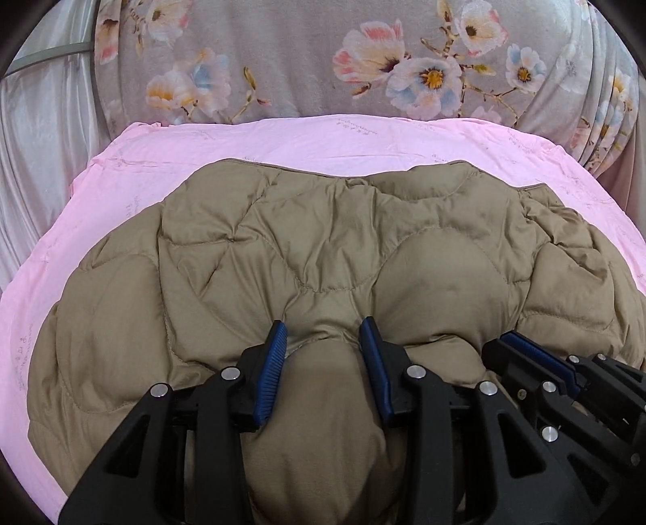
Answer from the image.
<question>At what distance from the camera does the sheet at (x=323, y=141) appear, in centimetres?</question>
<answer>43.6 centimetres</answer>
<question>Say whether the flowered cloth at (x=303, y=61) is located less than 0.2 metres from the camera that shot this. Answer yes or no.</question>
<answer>No</answer>
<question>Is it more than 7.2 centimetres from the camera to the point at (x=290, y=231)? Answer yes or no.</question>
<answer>Yes</answer>
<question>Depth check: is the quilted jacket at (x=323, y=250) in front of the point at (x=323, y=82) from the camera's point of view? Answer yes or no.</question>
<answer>Yes</answer>
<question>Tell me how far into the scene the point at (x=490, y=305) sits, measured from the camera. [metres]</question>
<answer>0.107 metres</answer>
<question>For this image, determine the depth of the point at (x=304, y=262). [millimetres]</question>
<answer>140 millimetres</answer>
